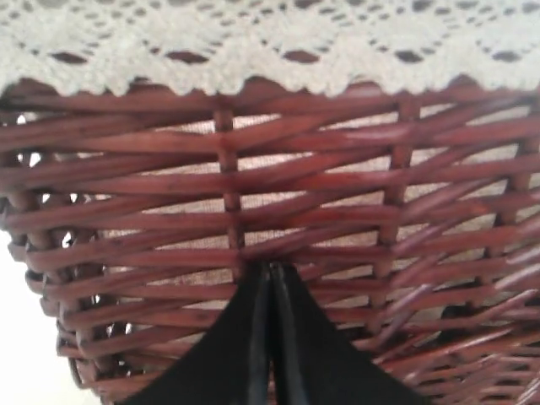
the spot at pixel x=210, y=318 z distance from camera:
14.9 cm
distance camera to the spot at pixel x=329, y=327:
8.3 cm
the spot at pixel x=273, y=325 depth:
9.9 cm
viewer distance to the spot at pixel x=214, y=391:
6.1 cm
